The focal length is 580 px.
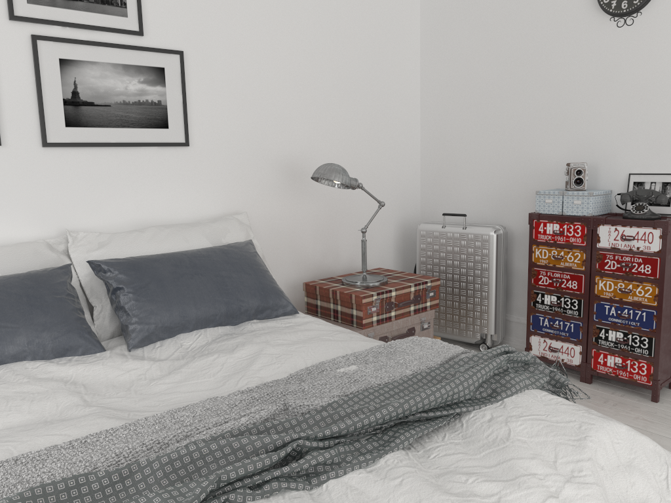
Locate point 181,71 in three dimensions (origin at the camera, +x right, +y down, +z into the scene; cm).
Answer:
(-80, -94, 301)

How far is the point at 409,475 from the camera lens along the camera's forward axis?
137cm

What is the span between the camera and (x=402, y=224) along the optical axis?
4.26 meters

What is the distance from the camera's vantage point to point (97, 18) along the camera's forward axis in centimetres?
272

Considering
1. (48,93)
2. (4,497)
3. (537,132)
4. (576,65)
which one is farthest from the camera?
(537,132)

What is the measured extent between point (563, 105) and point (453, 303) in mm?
1409

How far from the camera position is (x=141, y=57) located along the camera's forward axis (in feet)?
9.44

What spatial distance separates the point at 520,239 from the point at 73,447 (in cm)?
301

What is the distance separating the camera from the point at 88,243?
2643 millimetres

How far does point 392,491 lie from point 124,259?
1.66m

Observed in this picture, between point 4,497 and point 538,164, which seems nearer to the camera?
point 4,497

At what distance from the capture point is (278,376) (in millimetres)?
1967

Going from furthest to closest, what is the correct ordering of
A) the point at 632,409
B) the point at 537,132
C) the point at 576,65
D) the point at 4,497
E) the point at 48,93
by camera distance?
the point at 537,132, the point at 576,65, the point at 632,409, the point at 48,93, the point at 4,497

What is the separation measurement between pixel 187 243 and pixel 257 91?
106 cm

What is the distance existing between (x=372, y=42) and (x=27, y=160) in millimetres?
2296

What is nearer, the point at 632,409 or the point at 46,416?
the point at 46,416

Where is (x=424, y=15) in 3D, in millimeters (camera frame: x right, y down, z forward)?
(631, -1679, 4131)

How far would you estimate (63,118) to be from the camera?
2.67 m

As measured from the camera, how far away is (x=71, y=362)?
207 centimetres

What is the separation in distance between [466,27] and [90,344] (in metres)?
3.09

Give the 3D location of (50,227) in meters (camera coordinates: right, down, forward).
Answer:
(-1.32, -0.11, 2.69)

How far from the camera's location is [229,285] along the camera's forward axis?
8.51 ft

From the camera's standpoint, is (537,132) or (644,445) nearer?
(644,445)
